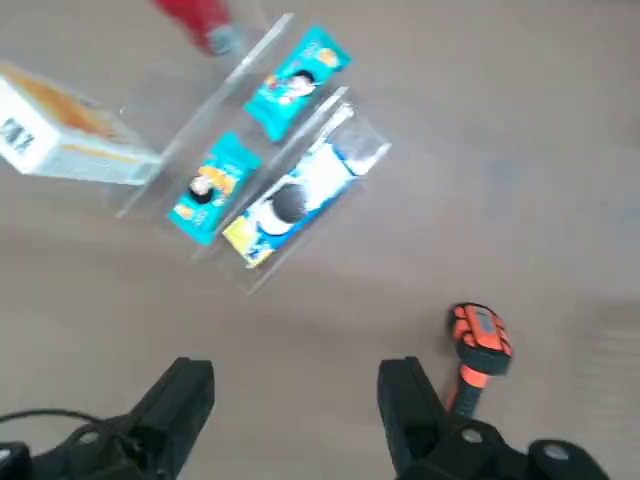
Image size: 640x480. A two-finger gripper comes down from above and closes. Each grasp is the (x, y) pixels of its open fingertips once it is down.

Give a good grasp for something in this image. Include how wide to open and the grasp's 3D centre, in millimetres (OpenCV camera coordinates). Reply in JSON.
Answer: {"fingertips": [[184, 177], [245, 215]], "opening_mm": 87, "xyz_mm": [-130, -58, 468]}

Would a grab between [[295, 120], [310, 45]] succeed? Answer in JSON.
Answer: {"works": false, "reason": "too_narrow"}

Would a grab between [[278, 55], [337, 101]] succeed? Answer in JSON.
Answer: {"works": true}

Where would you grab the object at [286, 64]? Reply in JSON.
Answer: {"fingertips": [[272, 65], [323, 112]]}

